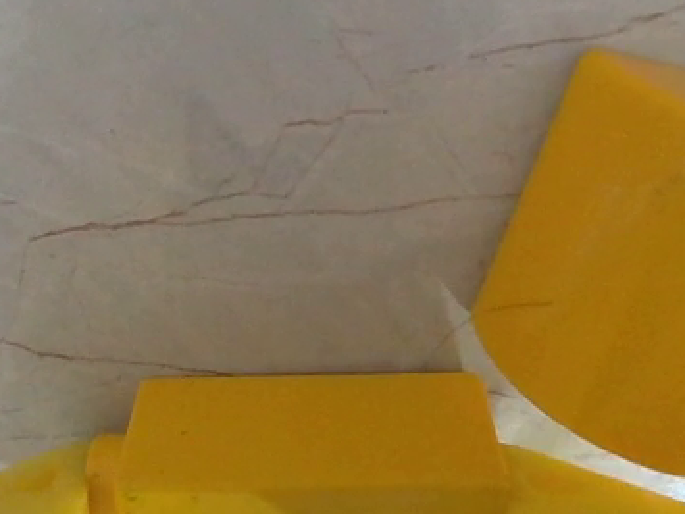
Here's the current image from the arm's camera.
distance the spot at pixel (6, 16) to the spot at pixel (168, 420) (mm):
43
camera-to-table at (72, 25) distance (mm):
62
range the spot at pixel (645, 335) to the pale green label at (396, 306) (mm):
Can't see any pale green label.
